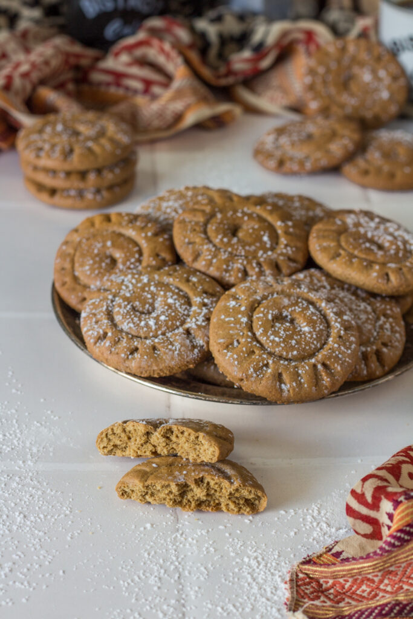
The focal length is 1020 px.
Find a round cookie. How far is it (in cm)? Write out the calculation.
Pixel: (283, 340)
Opposite edges: (212, 316), (355, 363)
Apparent size = sqrt((355 - 212)^2 + (363 - 316)^2) = 151 px
Real size: about 7.5 cm
Depth = focal length * real size / apparent size = 1020 * 7.5 / 151 = 50.7 cm
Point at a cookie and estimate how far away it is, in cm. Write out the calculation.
Pixel: (193, 485)
Opposite edges: (121, 479), (266, 495)
Apparent size = sqrt((266 - 121)^2 + (495 - 479)^2) = 146 px
Real size: about 6.9 cm
Depth = focal length * real size / apparent size = 1020 * 6.9 / 146 = 48.2 cm
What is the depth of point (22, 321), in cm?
60.3
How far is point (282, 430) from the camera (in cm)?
53.0
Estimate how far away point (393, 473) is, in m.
0.475
